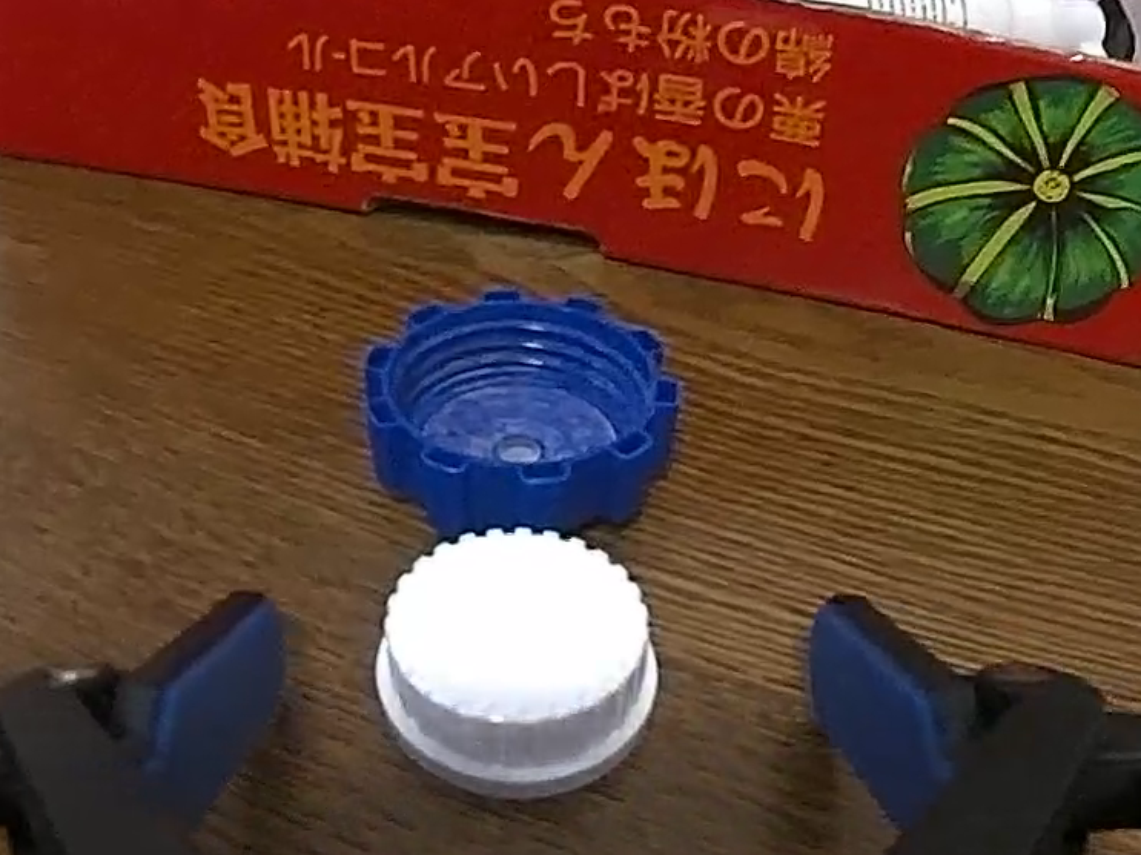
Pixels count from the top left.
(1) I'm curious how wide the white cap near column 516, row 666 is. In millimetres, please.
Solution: Approximately 38 millimetres.
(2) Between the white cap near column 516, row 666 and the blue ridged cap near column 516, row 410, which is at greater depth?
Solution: The blue ridged cap.
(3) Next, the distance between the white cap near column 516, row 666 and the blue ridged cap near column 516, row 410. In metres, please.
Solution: Approximately 0.063 metres.
